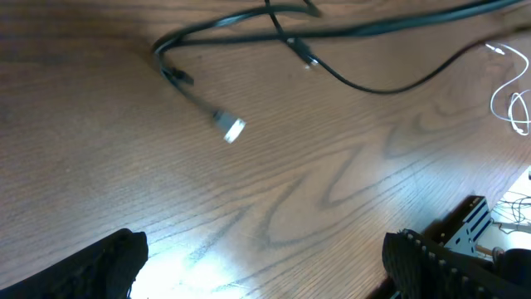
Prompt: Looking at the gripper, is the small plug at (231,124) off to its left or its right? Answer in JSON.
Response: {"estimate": "left"}

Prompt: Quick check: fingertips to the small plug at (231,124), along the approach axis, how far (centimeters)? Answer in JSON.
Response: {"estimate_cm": 19.9}

